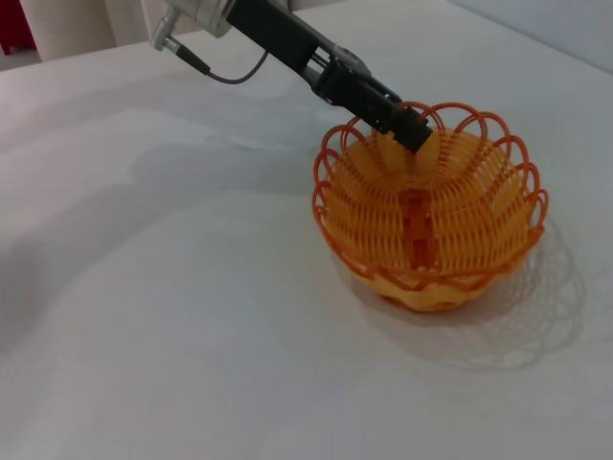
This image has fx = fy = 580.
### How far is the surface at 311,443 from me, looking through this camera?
I'd say 23.9 centimetres.

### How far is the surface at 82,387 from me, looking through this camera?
I'd say 27.2 centimetres.

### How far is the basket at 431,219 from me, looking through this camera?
I'd say 34.0 centimetres.

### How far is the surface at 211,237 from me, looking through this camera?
I'd say 35.7 centimetres.

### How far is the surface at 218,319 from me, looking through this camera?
I'd say 30.0 centimetres.

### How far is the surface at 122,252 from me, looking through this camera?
I'd say 35.2 centimetres.

